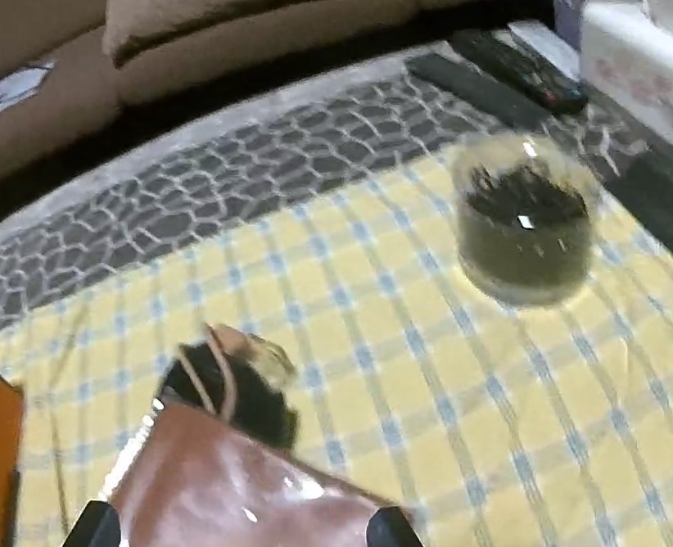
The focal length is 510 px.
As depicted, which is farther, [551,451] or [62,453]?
[62,453]

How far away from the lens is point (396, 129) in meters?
0.426

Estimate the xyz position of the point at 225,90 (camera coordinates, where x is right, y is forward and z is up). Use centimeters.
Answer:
(-19.8, 92.2, 36.3)

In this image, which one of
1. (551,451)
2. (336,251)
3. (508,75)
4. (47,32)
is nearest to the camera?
(551,451)

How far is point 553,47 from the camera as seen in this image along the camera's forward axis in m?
0.473

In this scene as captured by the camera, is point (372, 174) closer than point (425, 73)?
Yes

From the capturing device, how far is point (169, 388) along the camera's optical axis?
0.255 m

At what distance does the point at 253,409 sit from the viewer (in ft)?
0.770

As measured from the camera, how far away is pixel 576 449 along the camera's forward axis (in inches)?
8.33

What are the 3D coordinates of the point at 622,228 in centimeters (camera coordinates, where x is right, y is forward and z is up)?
(19.1, 29.7, 3.9)

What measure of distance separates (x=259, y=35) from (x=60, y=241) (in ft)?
1.989

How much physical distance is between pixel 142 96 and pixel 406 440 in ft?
2.839

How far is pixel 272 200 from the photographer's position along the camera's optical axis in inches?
15.32

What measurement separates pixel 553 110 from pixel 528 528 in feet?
1.118

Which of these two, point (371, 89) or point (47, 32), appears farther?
point (47, 32)

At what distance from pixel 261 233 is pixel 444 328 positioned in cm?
15.2

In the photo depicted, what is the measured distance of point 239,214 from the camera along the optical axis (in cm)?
38.6

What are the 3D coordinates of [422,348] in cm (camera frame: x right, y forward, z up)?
(4.7, 26.8, -3.9)

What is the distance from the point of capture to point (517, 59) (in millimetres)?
453

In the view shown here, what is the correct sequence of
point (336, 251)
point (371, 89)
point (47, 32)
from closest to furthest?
1. point (336, 251)
2. point (371, 89)
3. point (47, 32)

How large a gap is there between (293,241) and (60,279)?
209 millimetres

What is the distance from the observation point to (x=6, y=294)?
1.297ft

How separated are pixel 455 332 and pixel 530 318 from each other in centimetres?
4.5
